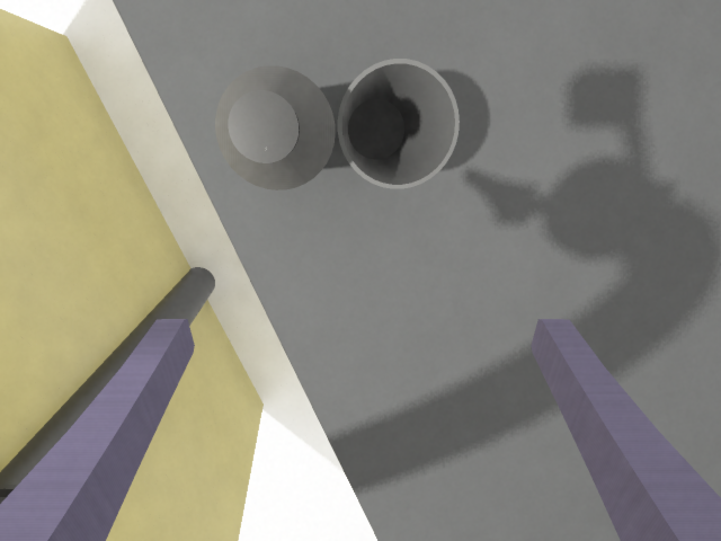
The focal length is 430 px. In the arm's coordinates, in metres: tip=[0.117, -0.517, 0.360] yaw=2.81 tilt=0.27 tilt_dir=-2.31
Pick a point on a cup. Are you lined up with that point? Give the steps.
Cup: at (398, 123)
Where the gripper would land: (325, 188)
Error right in the image ≈ 0.069 m
Error up in the image ≈ 0.058 m
Image right, in the arm's axes = (cos(yaw), sin(yaw)) = (cos(2.81), sin(2.81)) = (-0.946, 0.326)
Image up, in the arm's axes = (-sin(yaw), cos(yaw)) = (-0.326, -0.946)
Move = error right × image right + error up × image up = 0.069 × (-0.946, 0.326) + 0.058 × (-0.326, -0.946) = (-0.084, -0.032) m
New position = tip + move = (0.117, -0.517) + (-0.084, -0.032) = (0.033, -0.549) m
Length of the move = √((-0.084)² + (-0.032)²) = 0.090 m
Lined up (within 0.02 m)? 0.090 ≥ 0.02, so no
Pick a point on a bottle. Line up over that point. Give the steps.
Bottle: at (275, 127)
Where the gripper would land: (325, 188)
Error right in the image ≈ -0.026 m
Error up in the image ≈ 0.049 m
Image right, in the arm's axes = (cos(yaw), sin(yaw)) = (cos(2.81), sin(2.81)) = (-0.946, 0.326)
Image up, in the arm's axes = (-sin(yaw), cos(yaw)) = (-0.326, -0.946)
Move = error right × image right + error up × image up = -0.026 × (-0.946, 0.326) + 0.049 × (-0.326, -0.946) = (0.009, -0.055) m
New position = tip + move = (0.117, -0.517) + (0.009, -0.055) = (0.126, -0.572) m
Length of the move = √(0.009² + (-0.055)²) = 0.056 m
Lined up already (within 0.02 m)? 0.056 ≥ 0.02, so no
